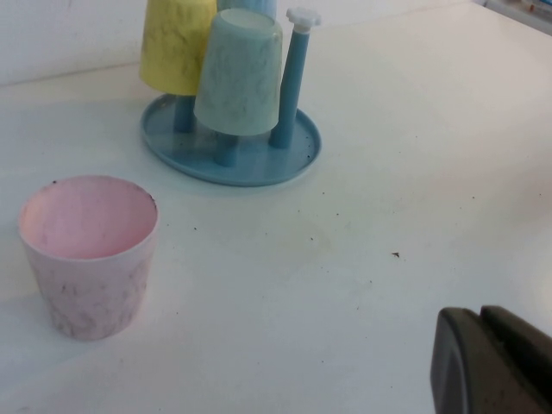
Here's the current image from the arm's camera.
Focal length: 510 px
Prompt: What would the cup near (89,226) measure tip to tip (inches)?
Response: Best guess, 3.9 inches.

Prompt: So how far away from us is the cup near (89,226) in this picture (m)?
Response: Its depth is about 0.335 metres.

